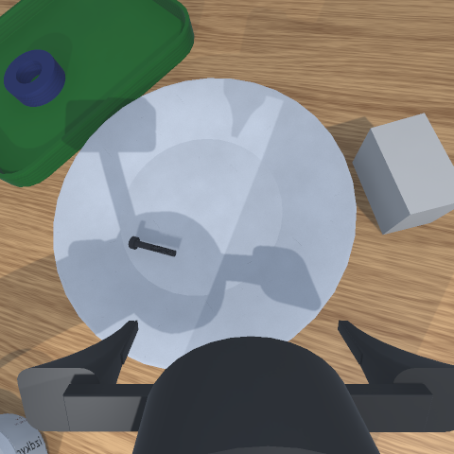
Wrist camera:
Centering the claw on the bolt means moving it 3 inches to the left and 0 inches up.
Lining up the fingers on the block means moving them 5 inches to the right and 3 inches up.
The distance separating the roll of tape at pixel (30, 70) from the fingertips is 15 inches.
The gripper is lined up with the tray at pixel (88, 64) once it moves 6 inches to the left and 7 inches up.
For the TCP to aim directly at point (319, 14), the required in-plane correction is 4 inches to the right and 9 inches up.
